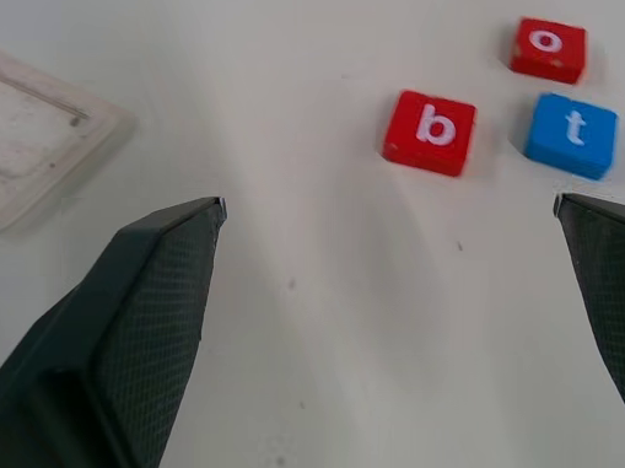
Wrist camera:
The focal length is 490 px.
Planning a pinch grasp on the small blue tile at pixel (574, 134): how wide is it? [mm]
31mm
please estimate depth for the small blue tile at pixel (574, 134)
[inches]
7.3in
